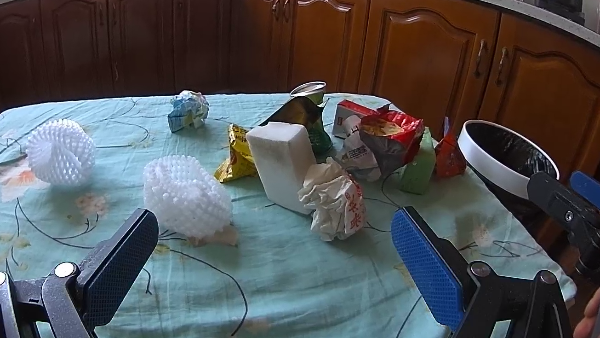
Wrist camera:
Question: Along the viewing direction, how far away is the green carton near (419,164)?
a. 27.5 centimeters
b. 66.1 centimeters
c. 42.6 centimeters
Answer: a

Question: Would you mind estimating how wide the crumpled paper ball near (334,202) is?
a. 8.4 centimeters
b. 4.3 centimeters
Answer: b

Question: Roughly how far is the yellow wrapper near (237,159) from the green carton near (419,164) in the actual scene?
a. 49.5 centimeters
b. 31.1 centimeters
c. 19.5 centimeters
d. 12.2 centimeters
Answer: c

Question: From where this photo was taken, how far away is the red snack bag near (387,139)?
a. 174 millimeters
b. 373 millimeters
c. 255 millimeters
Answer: c

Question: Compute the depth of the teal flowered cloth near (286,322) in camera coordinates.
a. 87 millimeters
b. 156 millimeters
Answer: b

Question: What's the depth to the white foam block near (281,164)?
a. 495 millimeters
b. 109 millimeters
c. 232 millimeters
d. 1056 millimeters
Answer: c

